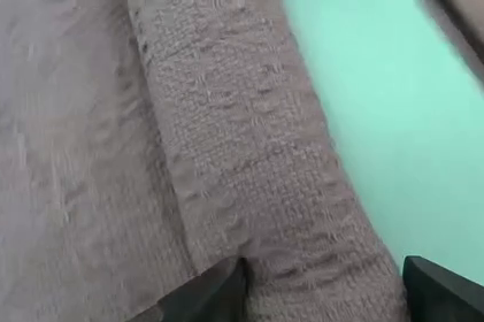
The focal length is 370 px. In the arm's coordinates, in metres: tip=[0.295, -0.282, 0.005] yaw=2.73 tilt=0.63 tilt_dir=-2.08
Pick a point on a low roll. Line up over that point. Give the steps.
Low roll: pixel (274, 196)
Spot straight below the gripper: (321, 275)
Error right in the image ≈ -0.015 m
Error up in the image ≈ 0.021 m
Image right, in the arm's axes = (cos(yaw), sin(yaw)) = (cos(2.73), sin(2.73)) = (-0.916, 0.400)
Image up, in the arm's axes = (-sin(yaw), cos(yaw)) = (-0.400, -0.916)
Move = error right × image right + error up × image up = -0.015 × (-0.916, 0.400) + 0.021 × (-0.400, -0.916) = (0.005, -0.025) m
New position = tip + move = (0.295, -0.282) + (0.005, -0.025) = (0.300, -0.307) m
Length of the move = √(0.005² + (-0.025)²) = 0.025 m
Lined up to begin with (within 0.02 m)? 0.025 ≥ 0.02, so no
